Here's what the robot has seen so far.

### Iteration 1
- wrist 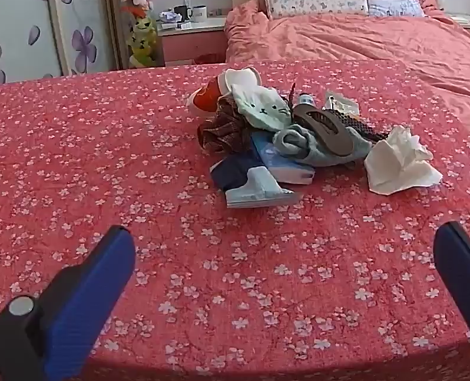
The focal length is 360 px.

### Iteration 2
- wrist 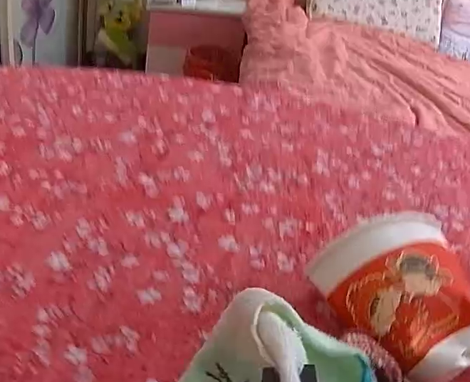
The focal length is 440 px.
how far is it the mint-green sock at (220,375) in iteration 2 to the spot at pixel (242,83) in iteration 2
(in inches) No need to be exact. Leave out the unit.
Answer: 48
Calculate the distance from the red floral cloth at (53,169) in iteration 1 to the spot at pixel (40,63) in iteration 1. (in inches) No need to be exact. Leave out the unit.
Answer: 53
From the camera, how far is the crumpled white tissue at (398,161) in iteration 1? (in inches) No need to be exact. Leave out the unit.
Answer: 13
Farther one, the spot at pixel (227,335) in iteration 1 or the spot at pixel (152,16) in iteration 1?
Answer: spot at pixel (152,16) in iteration 1
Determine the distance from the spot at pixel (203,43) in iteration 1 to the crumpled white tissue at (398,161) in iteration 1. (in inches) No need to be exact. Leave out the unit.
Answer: 77
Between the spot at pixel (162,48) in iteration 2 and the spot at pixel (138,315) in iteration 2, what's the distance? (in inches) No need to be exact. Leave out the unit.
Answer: 73
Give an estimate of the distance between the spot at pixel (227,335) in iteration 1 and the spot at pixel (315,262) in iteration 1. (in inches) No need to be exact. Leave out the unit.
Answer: 4
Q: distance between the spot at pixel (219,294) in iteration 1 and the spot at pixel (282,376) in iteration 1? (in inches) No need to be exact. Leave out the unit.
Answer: 3
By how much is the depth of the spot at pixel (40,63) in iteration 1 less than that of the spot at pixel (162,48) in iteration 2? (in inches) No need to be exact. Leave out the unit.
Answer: 18
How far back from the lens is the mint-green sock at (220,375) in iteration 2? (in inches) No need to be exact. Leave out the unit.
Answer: 5
